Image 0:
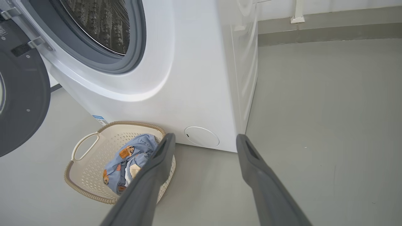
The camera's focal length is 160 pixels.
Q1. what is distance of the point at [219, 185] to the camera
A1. 17 inches

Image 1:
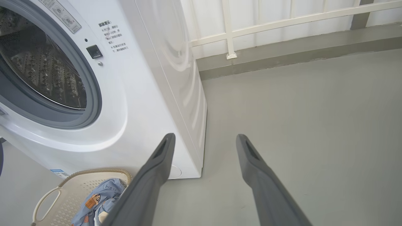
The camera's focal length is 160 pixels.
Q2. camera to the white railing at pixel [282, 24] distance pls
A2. 35 inches

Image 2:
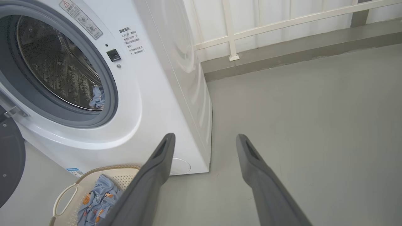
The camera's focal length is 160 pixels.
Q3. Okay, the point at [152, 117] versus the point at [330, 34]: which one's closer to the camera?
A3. the point at [152, 117]

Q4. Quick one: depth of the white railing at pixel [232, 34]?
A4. 39 inches

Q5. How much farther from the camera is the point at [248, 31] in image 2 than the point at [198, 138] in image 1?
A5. 17 inches

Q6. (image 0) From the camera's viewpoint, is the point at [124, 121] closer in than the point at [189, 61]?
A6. no

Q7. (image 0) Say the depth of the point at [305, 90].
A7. 22 inches

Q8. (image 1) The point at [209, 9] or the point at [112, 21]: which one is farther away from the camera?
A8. the point at [209, 9]

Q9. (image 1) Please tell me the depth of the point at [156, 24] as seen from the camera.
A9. 13 inches

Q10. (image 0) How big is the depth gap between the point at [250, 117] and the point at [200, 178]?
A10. 4 inches

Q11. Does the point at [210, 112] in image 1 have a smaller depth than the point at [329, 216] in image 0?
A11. no

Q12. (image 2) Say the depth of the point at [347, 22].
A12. 36 inches

